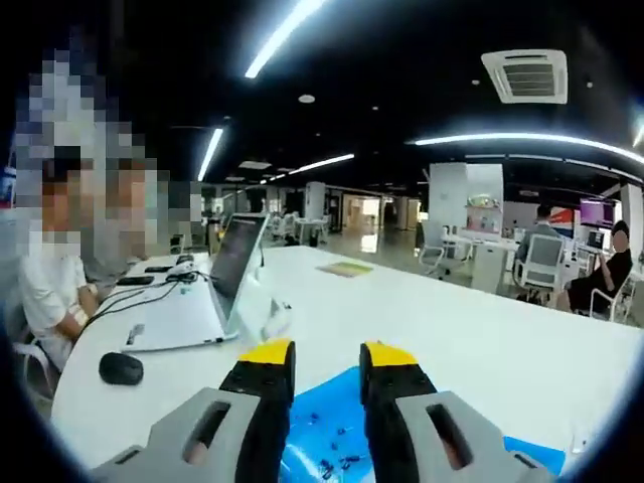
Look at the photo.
In this image, the depth of the blue bin at pixel (318, 418) is roughly 0.19 m.
Of the surface at (443, 139) and the surface at (248, 132), nearest the camera position is the surface at (443, 139).
The surface at (225, 199) is at a depth of 4.60 m.
Along the optical axis, the surface at (265, 190) is offset behind the surface at (313, 61) by 3.06 m.
